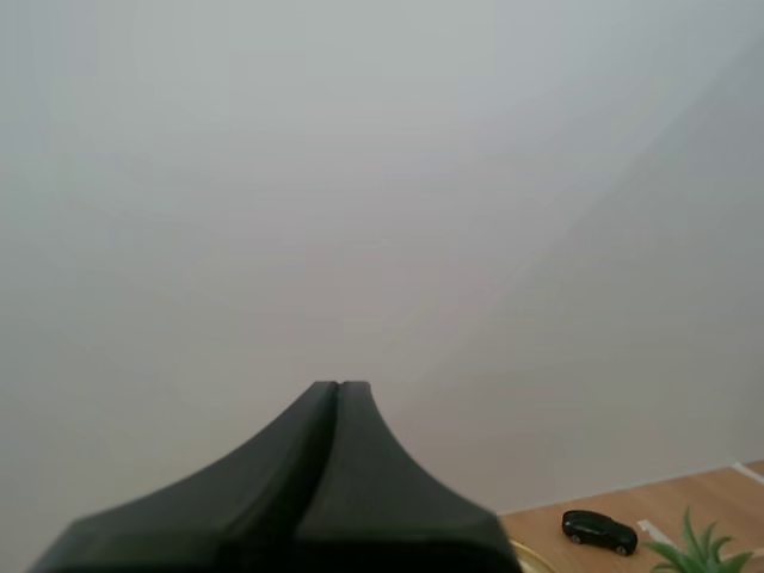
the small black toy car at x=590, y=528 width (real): 3 cm
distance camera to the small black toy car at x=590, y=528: 45 cm
